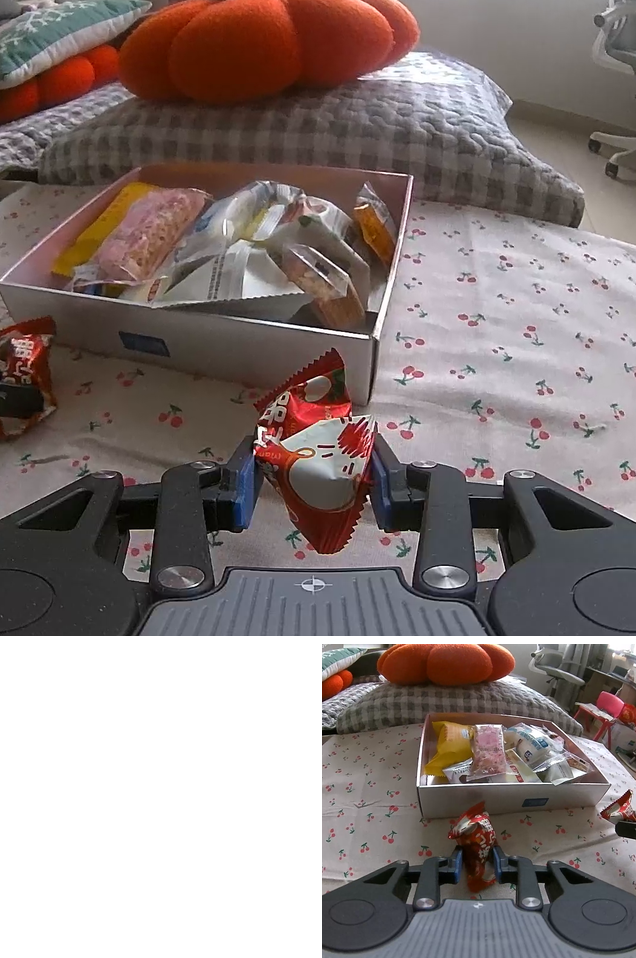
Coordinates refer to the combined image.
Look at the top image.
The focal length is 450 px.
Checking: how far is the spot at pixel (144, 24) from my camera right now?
433 millimeters.
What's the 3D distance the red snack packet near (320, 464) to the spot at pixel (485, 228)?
312 millimeters.
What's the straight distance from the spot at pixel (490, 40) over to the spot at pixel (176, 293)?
2181 millimeters.
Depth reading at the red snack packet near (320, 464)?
116 millimeters.
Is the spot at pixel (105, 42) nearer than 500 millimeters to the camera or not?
Nope.
